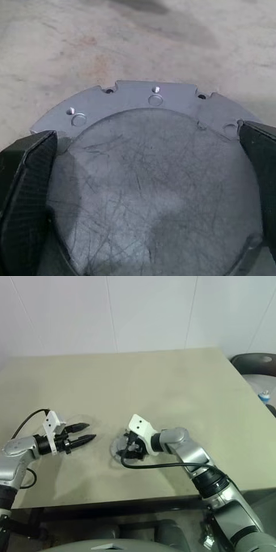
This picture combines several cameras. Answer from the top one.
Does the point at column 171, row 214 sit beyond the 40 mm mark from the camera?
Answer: yes
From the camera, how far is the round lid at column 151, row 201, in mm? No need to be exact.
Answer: 93 mm
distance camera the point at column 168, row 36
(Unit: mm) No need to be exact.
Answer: 156 mm
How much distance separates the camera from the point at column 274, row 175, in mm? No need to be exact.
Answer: 85 mm
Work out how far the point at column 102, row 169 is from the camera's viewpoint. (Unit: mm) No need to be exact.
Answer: 98 mm
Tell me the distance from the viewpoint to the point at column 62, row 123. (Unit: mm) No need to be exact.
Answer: 109 mm
